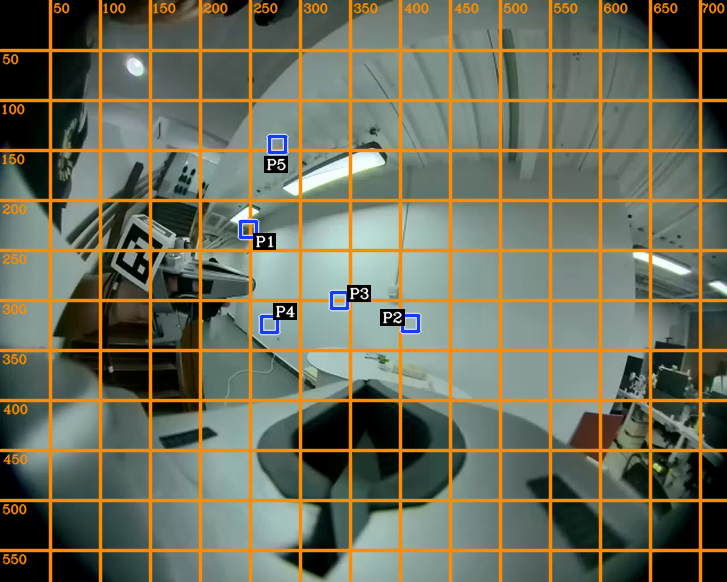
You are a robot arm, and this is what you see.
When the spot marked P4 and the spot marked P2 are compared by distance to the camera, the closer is the spot marked P2.
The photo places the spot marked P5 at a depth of one hundred twenty-nine centimetres.
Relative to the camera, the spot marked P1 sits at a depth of three hundred seventy-six centimetres.
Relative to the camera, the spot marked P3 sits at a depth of one hundred seventy-five centimetres.
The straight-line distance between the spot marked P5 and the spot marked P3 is one hundred seventy-three centimetres.
